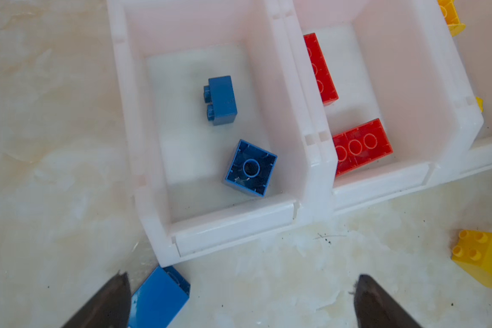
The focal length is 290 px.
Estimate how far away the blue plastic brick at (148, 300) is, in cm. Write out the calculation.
Real span: about 3.1 cm
Endpoints: (136, 290), (172, 319)
Span in pixels = sqrt((172 - 136)^2 + (319 - 290)^2) = 46 px
Distance from the camera = focal length * real span / span in pixels = 290 * 3.1 / 46 = 19.5 cm
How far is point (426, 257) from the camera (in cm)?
26.7
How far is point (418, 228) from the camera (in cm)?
27.2
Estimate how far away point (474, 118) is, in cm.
21.3
